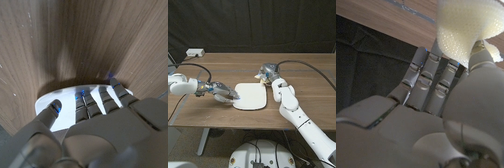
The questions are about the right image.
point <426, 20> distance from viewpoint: 27.7 cm
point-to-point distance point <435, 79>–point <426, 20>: 30.4 cm
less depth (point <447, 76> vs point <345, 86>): point <447, 76>
